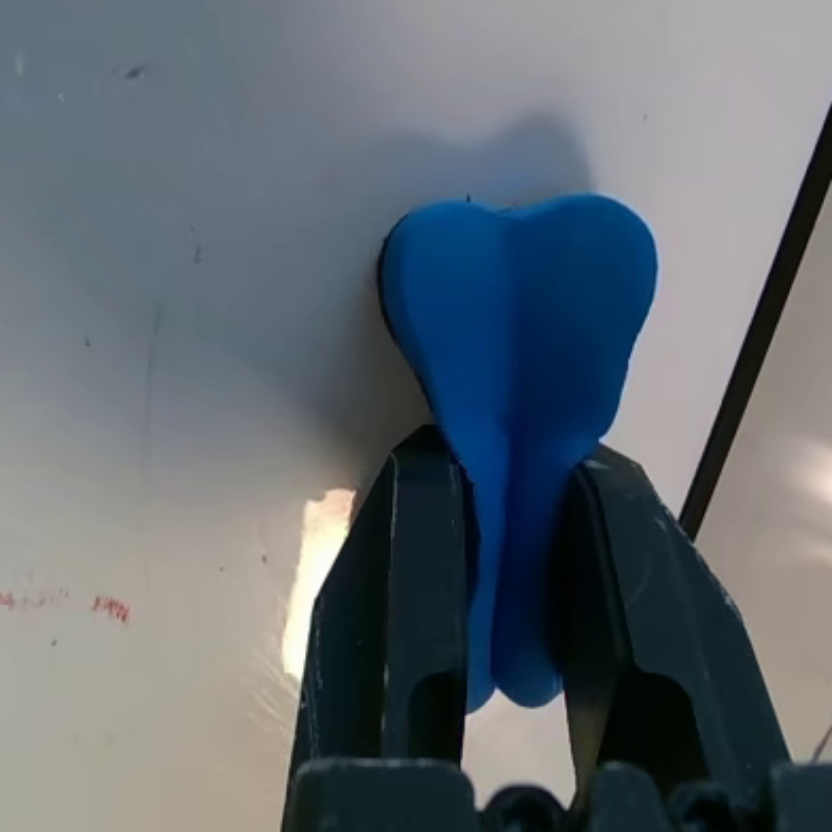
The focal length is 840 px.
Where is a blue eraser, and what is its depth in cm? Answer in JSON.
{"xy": [521, 359], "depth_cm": 10.9}
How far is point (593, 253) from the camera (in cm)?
10.8
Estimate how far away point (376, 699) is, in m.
0.07
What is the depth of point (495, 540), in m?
0.11
